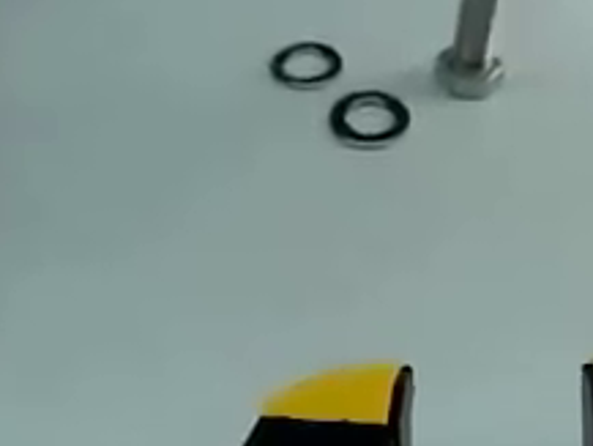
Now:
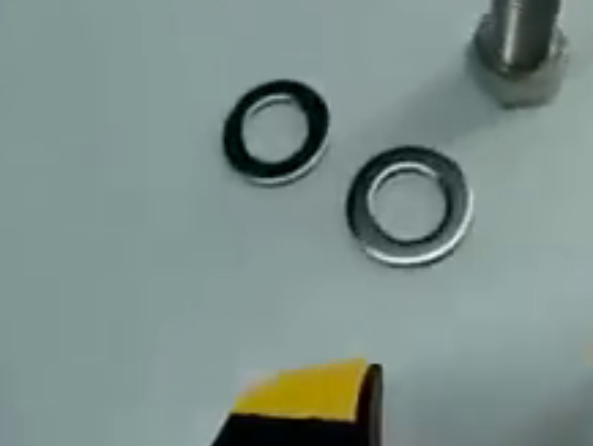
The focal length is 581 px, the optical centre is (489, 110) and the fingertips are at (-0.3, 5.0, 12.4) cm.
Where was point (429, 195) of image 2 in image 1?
[385, 118]
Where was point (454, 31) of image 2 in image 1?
[435, 46]
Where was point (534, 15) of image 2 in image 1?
[476, 26]
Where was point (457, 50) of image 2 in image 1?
[433, 56]
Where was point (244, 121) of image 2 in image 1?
[288, 56]
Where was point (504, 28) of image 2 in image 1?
[459, 37]
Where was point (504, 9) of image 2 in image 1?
[461, 25]
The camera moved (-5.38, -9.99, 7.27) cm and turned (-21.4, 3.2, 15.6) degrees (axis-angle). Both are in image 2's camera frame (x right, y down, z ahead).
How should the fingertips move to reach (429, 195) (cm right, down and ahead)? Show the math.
In image 1: (385, 118)
Lens distortion: small
Without the rotation = (385, 118) rotated by (21.4, -3.2, -15.6) degrees = (320, -71)
Shift in y = -71 - 195 = -266 px
Pixels from centre = -71 - 110 = -181 px
Depth = (focal length * move down - pixels from centre * move ahead) / shift = (581 * (-9.99) - (-181) * 7.27) / (-266) = (-5804.19 - (-1315.87)) / (-266) = -4488.32 / (-266) = 16.9 cm
Right of the camera = (x - centre x) * depth / focal length = (429 - 489) * 16.9 / 581 = -1.7 cm
Down from the camera = (y - centre y) * depth / focal length = (195 - 110) * 16.9 / 581 = 2.5 cm
Offset = (right, down, depth) - fingertips = (-1.7, 2.5, 16.9) - (-0.3, 5.0, 12.4) = (-1.4, -2.5, 4.5) cm
Is that point where the fingertips would close? no
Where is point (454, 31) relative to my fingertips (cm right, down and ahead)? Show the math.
In image 1: (435, 46)
Lens distortion: small
Without the rotation = (435, 46) rotated by (21.4, -3.2, -15.6) degrees = (345, -168)
Shift in y = -168 - 31 = -199 px
Pixels from centre = -168 - 110 = -278 px
Depth = (focal length * move down - pixels from centre * move ahead) / shift = (581 * (-9.99) - (-278) * 7.27) / (-199) = (-5804.19 - (-2021.06)) / (-199) = -3783.13 / (-199) = 19.0 cm
Right of the camera = (x - centre x) * depth / focal length = (454 - 489) * 19.0 / 581 = -1.1 cm
Down from the camera = (y - centre y) * depth / focal length = (31 - 110) * 19.0 / 581 = -2.6 cm
Offset = (right, down, depth) - fingertips = (-1.1, -2.6, 19.0) - (-0.3, 5.0, 12.4) = (-0.8, -7.6, 6.6) cm
Is that point where the fingertips would close? no
